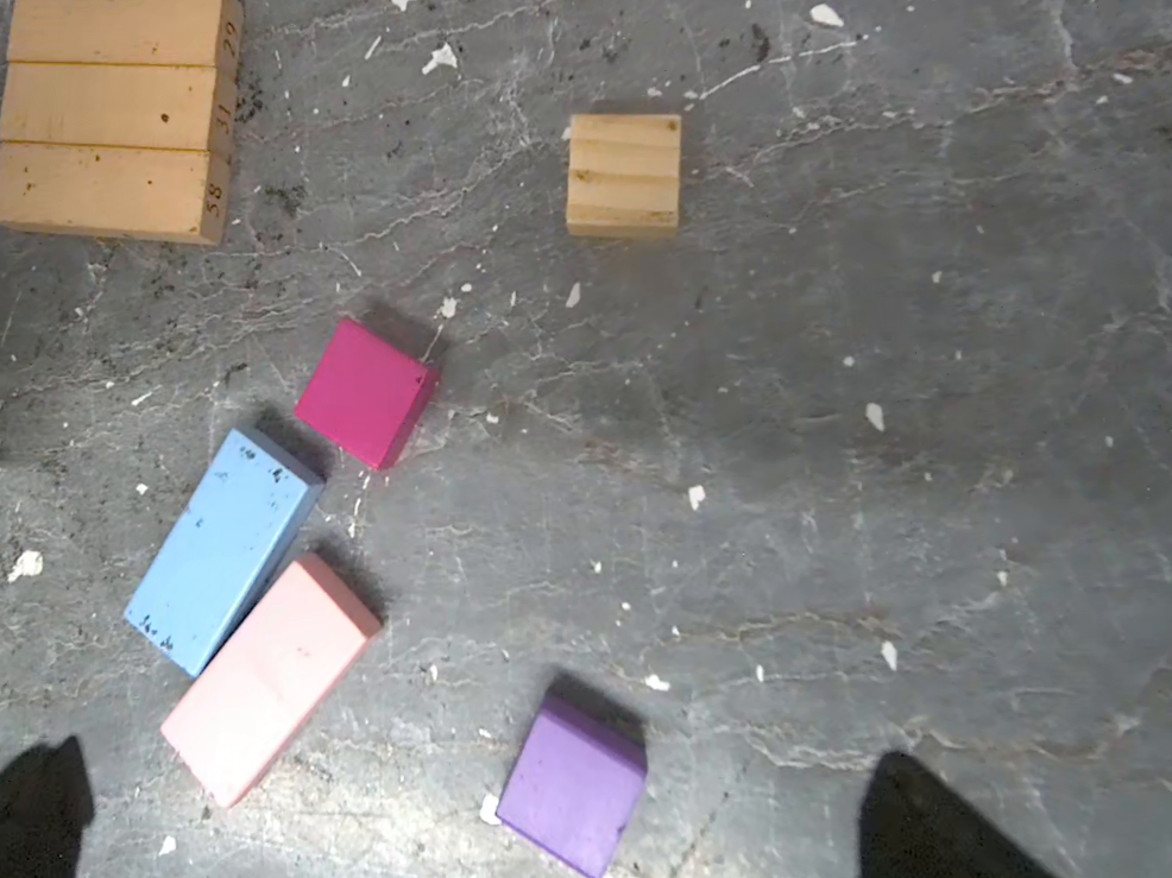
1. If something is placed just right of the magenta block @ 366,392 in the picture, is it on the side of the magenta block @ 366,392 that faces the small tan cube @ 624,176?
yes
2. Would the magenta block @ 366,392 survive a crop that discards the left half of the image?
no
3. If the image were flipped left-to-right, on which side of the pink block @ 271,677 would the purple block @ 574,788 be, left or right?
left
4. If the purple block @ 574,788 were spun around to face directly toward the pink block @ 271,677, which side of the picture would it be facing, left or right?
left
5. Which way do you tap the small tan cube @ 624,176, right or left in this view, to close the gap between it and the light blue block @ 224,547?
left
